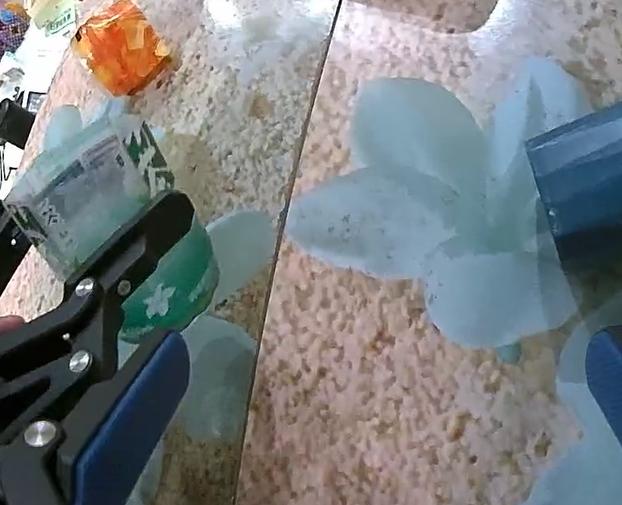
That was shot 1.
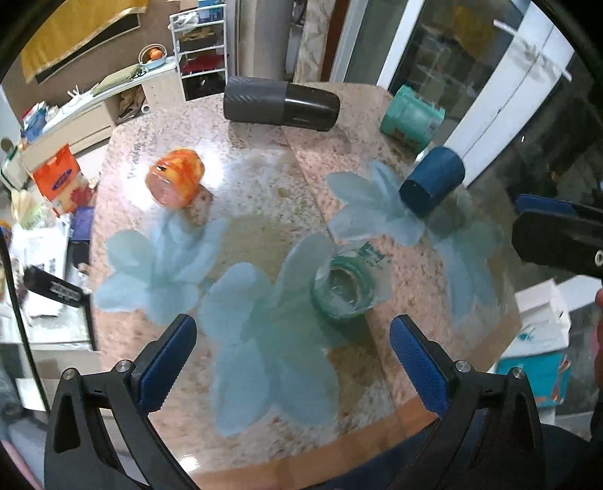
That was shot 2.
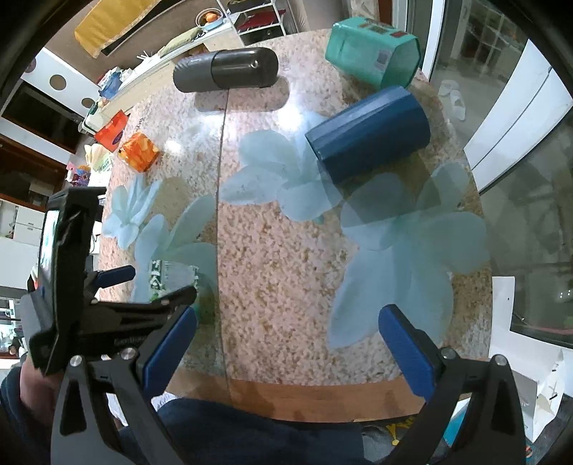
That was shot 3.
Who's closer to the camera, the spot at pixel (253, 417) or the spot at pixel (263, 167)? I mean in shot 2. the spot at pixel (253, 417)
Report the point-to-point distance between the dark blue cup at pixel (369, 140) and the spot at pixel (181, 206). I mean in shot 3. about 25.4 centimetres
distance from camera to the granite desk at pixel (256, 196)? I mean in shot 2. about 28.8 centimetres
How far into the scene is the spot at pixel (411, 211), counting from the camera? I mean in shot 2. about 31.2 centimetres
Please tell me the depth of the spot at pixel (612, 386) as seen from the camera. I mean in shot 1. about 9.1 centimetres
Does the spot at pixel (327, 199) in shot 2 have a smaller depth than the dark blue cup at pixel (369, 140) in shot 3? no
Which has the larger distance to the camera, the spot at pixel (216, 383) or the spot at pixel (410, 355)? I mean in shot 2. the spot at pixel (216, 383)
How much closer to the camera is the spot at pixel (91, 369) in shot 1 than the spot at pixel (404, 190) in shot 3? 9.1 centimetres
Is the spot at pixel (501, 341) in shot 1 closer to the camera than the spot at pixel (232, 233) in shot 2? yes
